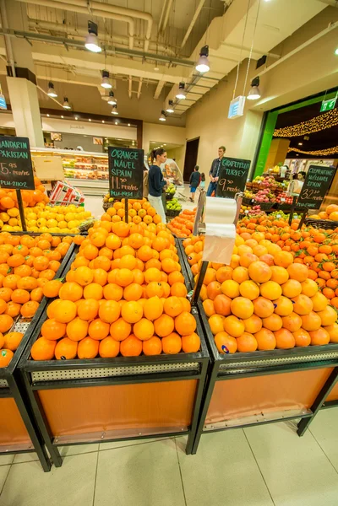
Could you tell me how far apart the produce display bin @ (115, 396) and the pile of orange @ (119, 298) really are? 35.0 cm
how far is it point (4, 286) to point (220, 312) 83.6 cm
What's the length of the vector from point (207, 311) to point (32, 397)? 66.2 cm
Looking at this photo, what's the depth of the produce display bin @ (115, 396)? 91.2 cm
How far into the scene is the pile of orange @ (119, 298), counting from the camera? 91.8 cm
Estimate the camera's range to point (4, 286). 99.1 cm
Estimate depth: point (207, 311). 100.4 cm
